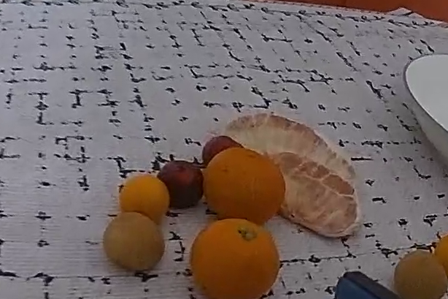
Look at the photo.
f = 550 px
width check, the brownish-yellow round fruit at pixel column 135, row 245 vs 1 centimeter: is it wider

Yes

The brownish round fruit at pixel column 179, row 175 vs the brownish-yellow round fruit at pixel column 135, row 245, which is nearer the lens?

The brownish-yellow round fruit

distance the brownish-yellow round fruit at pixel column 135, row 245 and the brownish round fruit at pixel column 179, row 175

Roughly 5.5 centimeters

